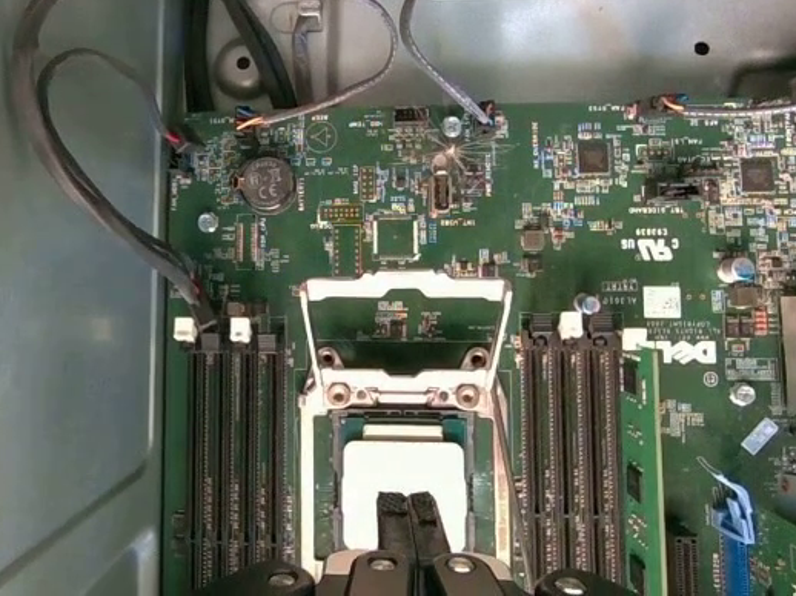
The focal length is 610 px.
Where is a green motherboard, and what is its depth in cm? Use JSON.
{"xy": [661, 231], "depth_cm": 22.3}
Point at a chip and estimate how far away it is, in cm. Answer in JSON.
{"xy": [756, 172], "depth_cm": 22.1}
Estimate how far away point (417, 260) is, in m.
0.23
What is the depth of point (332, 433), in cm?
22.5
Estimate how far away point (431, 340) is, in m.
0.23
